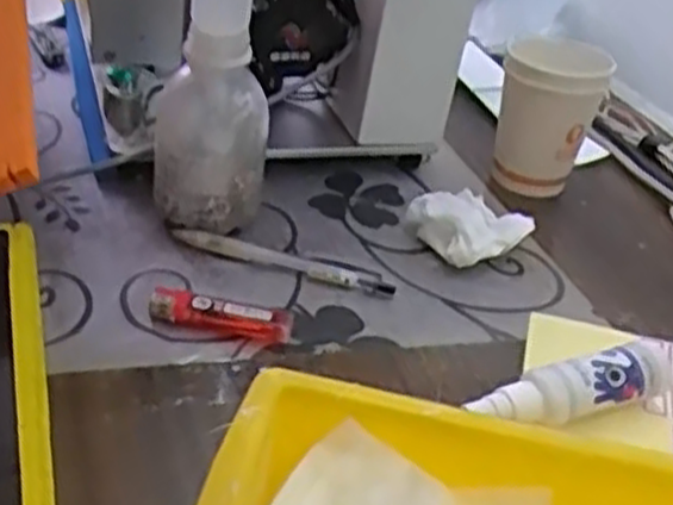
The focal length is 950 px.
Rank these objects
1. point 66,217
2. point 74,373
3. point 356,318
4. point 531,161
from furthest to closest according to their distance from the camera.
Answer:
point 531,161 > point 66,217 > point 356,318 > point 74,373

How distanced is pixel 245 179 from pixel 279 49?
12.0cm

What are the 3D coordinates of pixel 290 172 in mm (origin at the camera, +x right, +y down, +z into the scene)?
(-33, -57, 671)

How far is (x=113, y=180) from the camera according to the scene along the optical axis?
0.639m

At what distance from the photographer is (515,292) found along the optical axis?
0.592 m

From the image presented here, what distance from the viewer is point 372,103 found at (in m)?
0.666

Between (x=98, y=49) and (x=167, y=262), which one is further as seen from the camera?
(x=98, y=49)

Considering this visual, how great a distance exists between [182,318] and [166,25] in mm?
318

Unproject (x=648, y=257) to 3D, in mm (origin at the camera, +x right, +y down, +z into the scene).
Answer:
(203, 3, 644)

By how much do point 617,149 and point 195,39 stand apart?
13.99 inches

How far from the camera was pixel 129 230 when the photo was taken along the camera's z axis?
61.1 cm

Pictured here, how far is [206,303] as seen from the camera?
20.45 inches

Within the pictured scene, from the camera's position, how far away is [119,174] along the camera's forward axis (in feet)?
2.092

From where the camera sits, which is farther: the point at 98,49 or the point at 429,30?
the point at 98,49

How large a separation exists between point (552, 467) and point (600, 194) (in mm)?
393

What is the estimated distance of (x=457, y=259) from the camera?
59.6 cm

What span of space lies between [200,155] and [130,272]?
0.082 meters

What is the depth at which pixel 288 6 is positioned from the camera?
0.643 meters

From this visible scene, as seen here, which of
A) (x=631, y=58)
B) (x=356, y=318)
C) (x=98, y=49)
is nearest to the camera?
(x=356, y=318)

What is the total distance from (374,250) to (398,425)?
24.8 cm

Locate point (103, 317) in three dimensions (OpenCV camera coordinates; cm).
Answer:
(-13.1, 3.6, 52.2)

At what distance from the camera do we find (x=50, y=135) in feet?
2.300

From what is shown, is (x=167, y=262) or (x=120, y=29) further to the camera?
(x=120, y=29)
